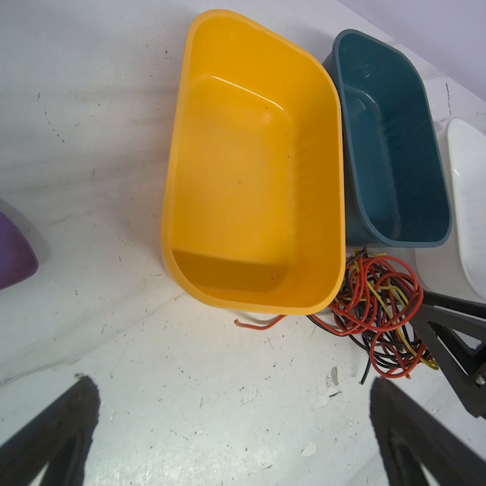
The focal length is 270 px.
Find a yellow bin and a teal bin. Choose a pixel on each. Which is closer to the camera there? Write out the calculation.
Yellow bin: pixel (253, 199), depth ≈ 28.9 cm
Teal bin: pixel (396, 203), depth ≈ 38.5 cm
Depths: 28.9 < 38.5
Closer: yellow bin
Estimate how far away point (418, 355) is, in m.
0.26
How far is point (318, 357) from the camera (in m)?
0.29
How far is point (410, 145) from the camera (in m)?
0.38
